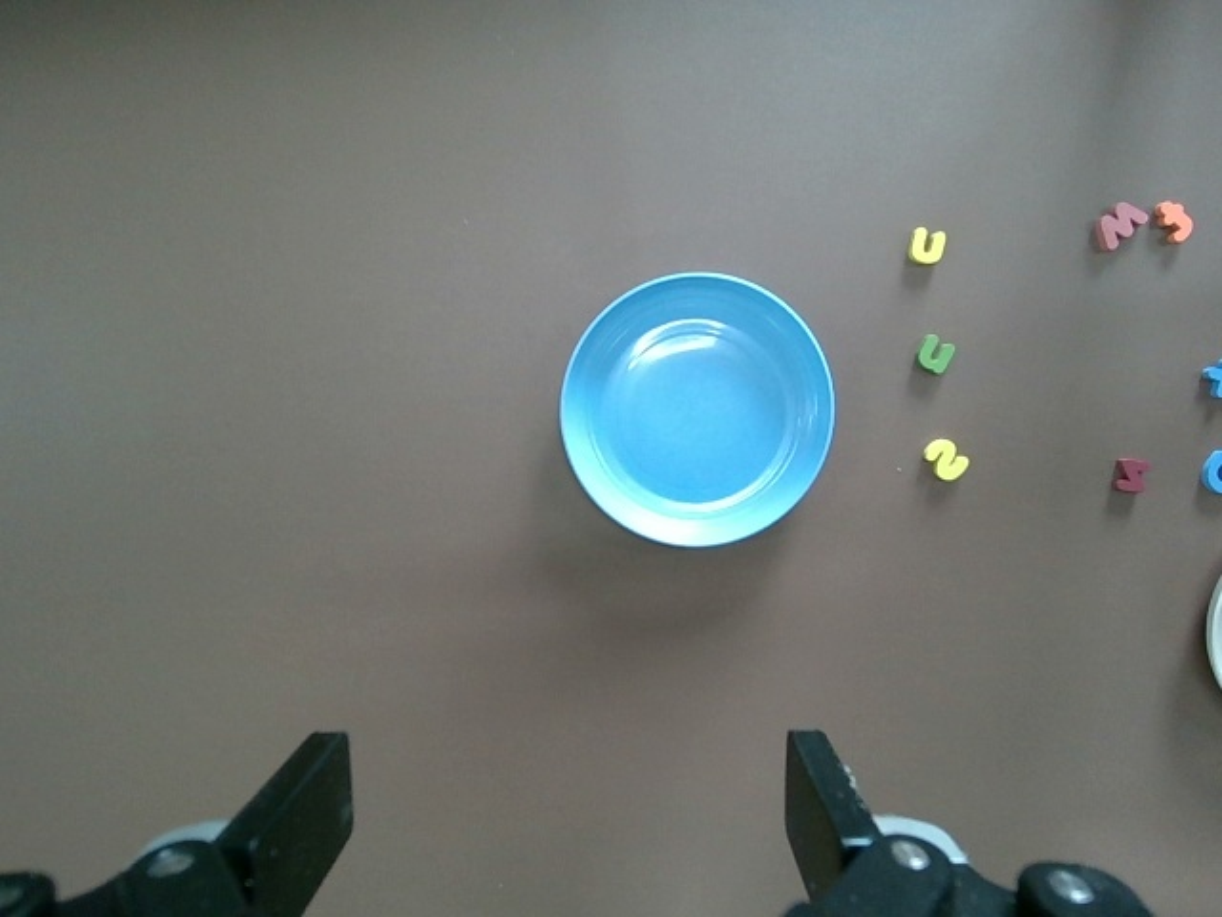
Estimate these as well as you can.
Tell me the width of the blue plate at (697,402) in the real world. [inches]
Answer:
about 8 inches
